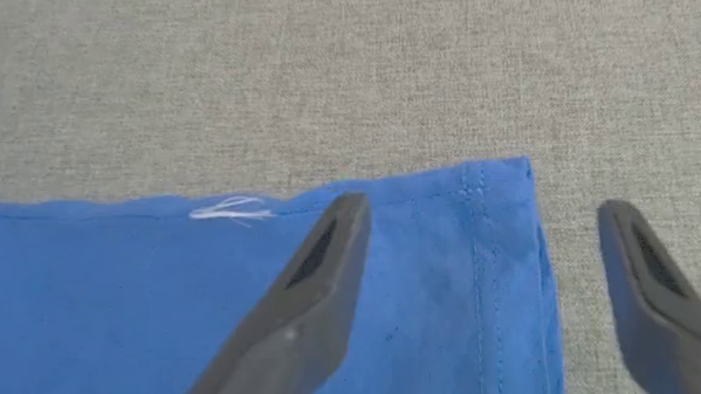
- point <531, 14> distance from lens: 19 centimeters
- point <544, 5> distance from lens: 19 centimeters
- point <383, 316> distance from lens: 16 centimeters
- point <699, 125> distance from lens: 16 centimeters
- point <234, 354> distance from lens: 8 centimeters
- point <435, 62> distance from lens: 19 centimeters
